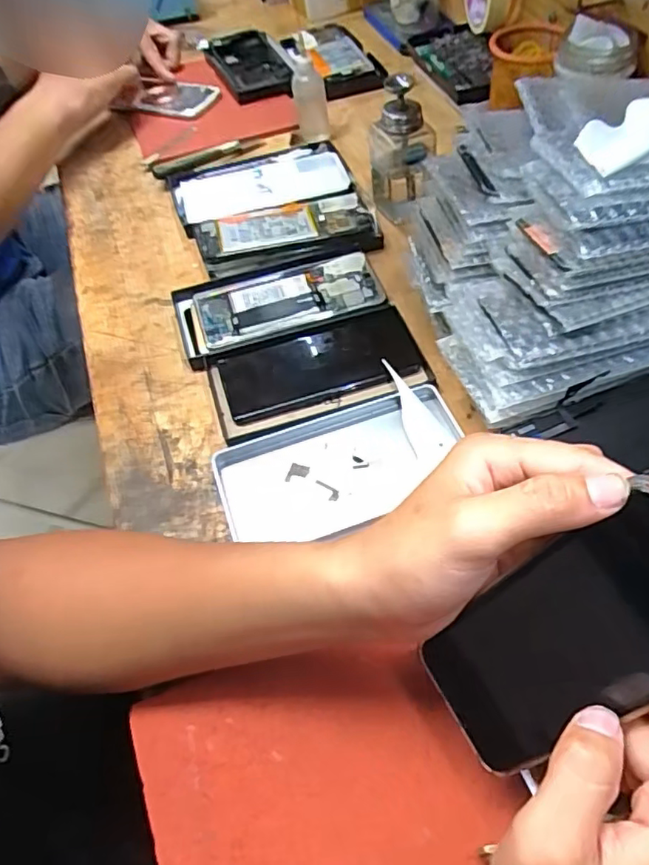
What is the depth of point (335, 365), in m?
0.48
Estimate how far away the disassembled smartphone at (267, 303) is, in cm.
52.1
